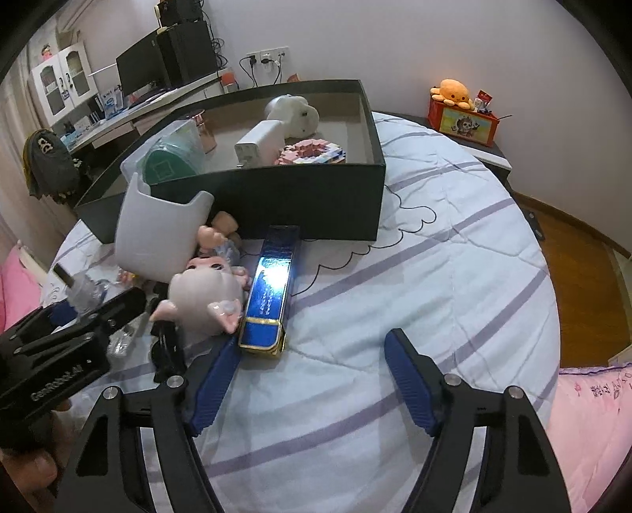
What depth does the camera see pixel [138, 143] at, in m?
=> 0.222
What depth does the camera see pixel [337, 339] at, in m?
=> 0.117
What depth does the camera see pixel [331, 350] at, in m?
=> 0.114
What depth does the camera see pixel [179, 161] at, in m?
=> 0.152
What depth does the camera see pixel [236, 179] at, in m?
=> 0.121
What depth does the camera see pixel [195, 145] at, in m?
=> 0.216
